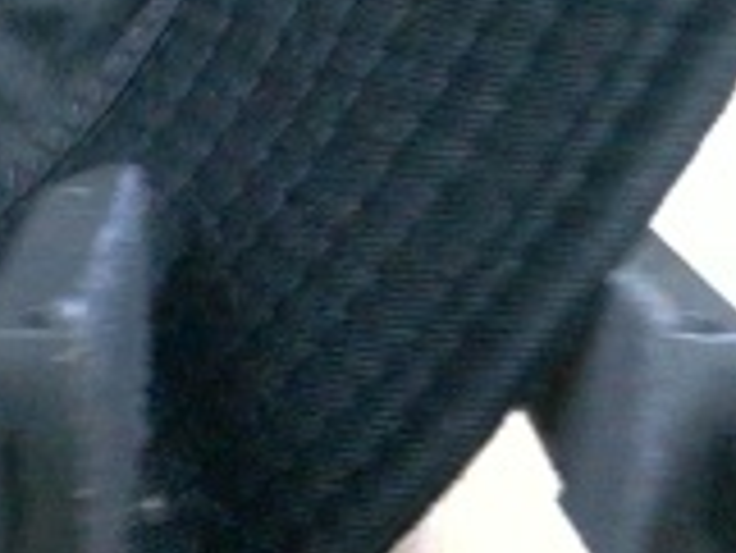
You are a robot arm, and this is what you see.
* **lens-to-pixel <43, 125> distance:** 5 in.
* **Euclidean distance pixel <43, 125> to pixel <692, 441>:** 4 in.
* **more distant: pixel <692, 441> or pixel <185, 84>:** Pixel <185, 84>.
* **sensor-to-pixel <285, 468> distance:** 4 in.
